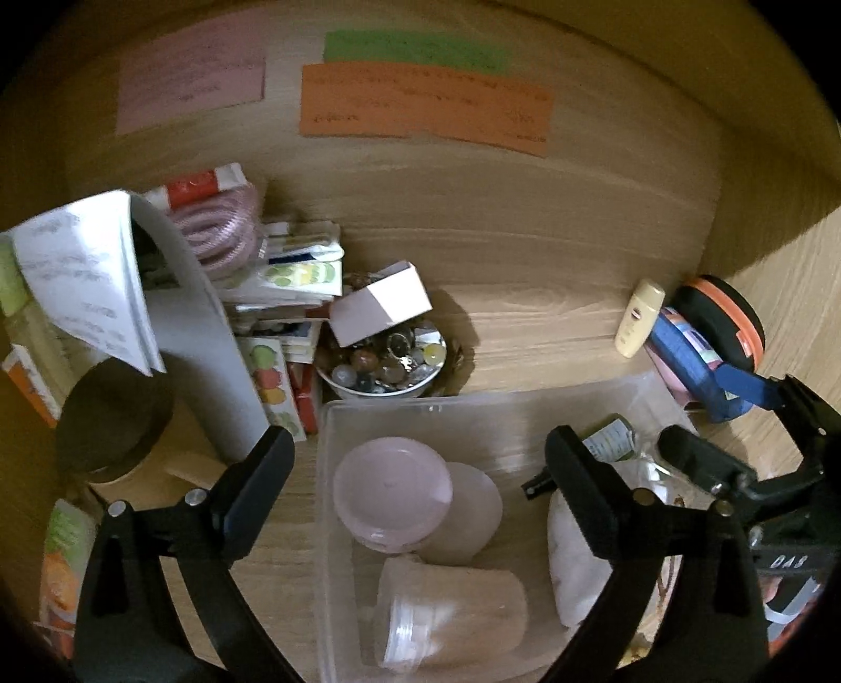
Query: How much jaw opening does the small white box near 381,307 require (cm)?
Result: 3.4
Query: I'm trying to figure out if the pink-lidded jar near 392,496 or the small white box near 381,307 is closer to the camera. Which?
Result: pink-lidded jar
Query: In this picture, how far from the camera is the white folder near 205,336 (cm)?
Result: 14.2
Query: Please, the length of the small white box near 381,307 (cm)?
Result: 7.0
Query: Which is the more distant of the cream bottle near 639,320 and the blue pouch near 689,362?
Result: cream bottle
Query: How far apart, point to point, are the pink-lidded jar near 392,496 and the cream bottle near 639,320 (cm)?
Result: 34.8
